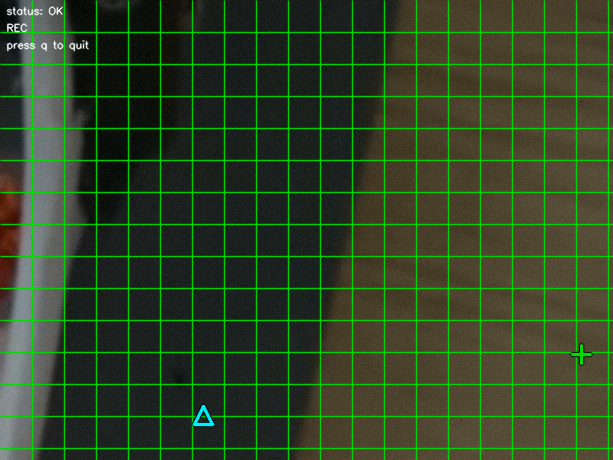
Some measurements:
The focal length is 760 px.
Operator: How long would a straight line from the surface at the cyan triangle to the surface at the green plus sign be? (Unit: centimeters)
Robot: Around 9.0 centimetres.
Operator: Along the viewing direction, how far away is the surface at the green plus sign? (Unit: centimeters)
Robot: The surface at the green plus sign sits about 18.2 centimetres away.
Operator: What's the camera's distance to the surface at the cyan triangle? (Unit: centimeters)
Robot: About 20.2 centimetres from the camera.
